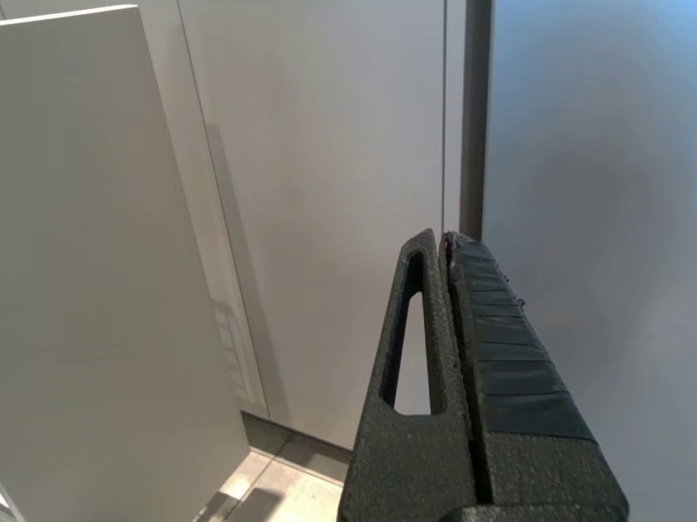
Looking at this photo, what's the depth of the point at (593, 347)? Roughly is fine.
about 46 centimeters
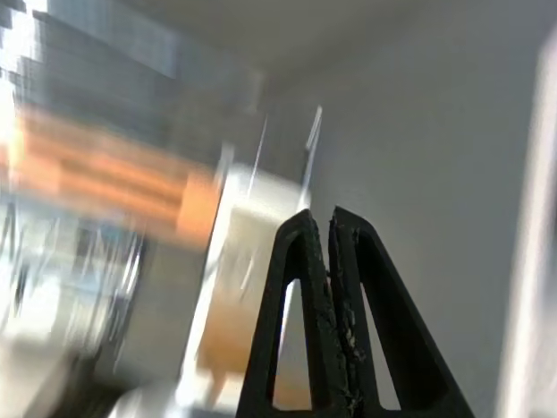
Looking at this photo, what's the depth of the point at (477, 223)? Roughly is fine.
about 34 centimeters
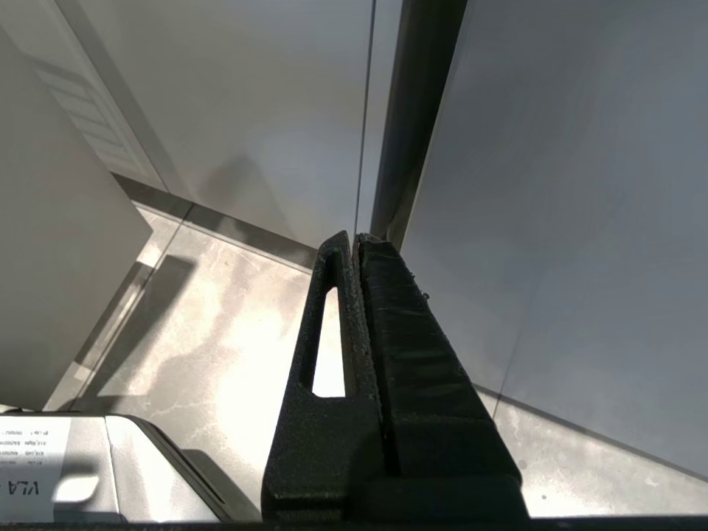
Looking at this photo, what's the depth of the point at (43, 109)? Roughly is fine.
about 45 centimeters
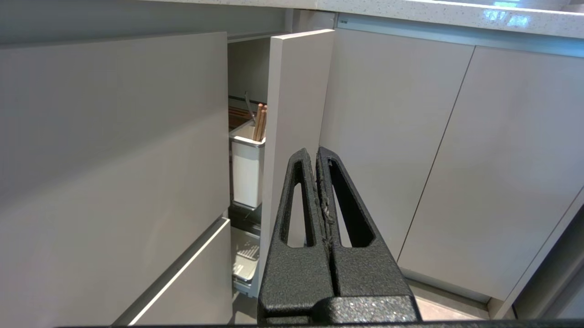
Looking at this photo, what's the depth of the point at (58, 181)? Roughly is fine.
about 26 centimeters
